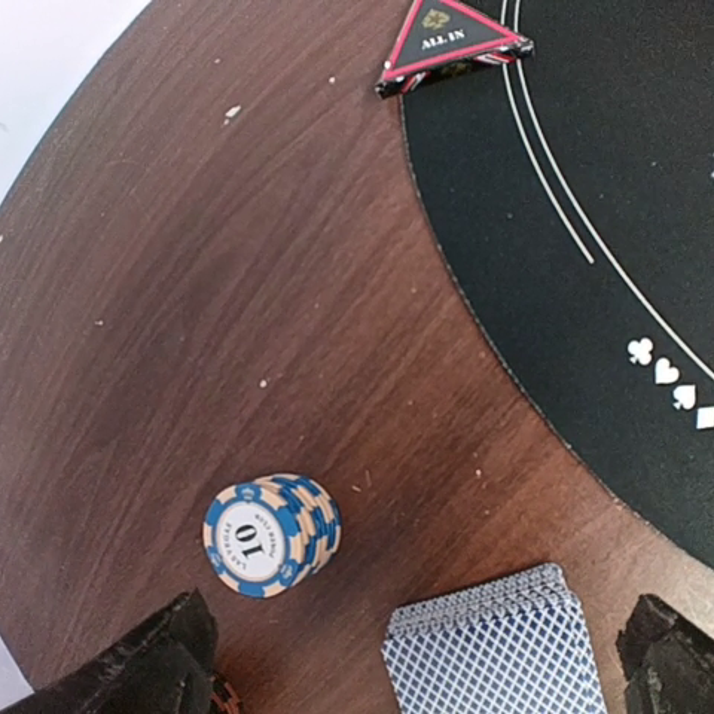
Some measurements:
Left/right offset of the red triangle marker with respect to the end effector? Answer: Right by 1.2 cm
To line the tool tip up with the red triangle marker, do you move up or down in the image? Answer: Up
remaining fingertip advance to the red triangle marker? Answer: 16.0 cm
